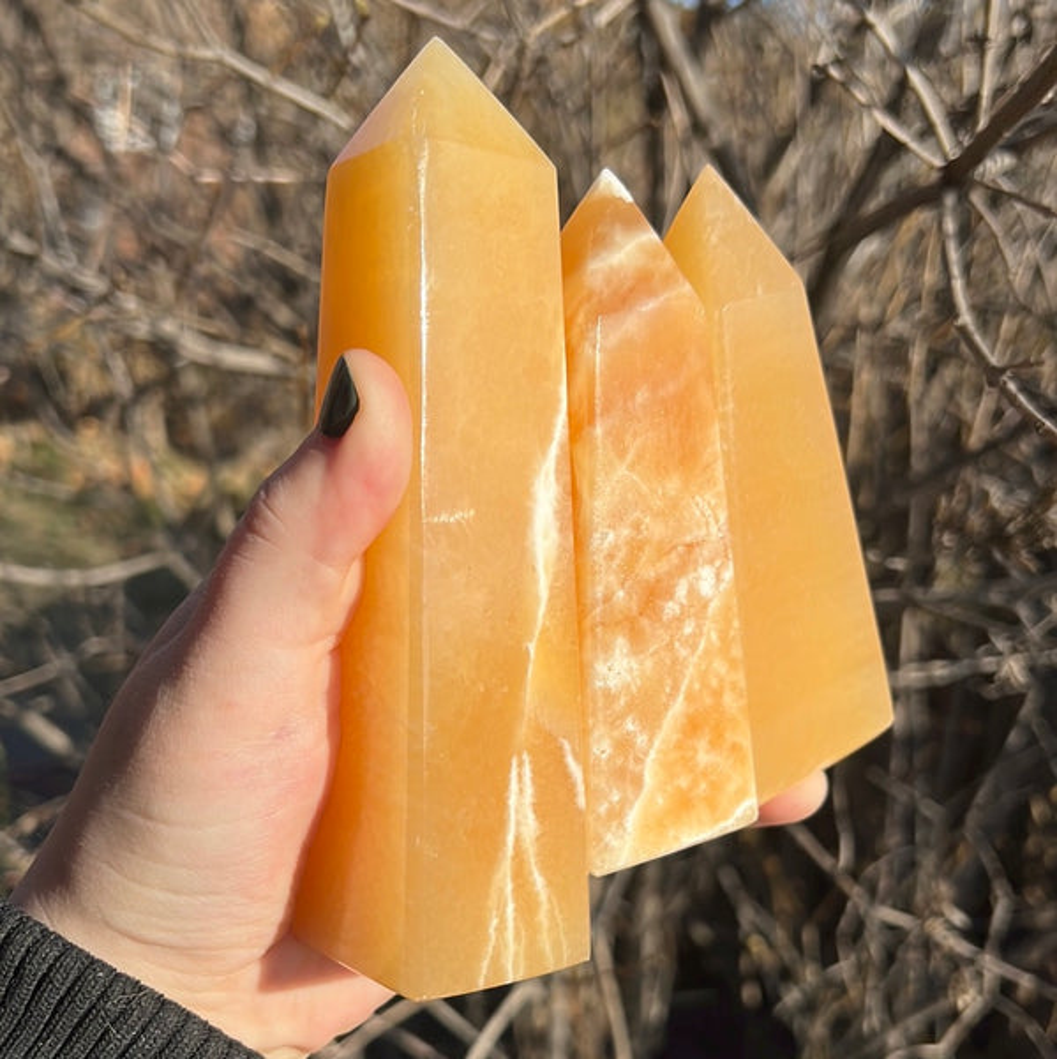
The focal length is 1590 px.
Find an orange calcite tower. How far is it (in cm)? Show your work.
Pixel: (456, 563)
Opposite edges: (434, 41), (456, 987)
Apparent size = sqrt((456 - 434)^2 + (987 - 41)^2) = 946 px
Actual size ≈ 17.0 cm
Distance = focal length * actual size / apparent size = 1590 * 17.0 / 946 = 28.6 cm
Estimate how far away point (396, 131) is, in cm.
28.3
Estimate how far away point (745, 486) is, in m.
0.331
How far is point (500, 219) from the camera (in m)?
0.289
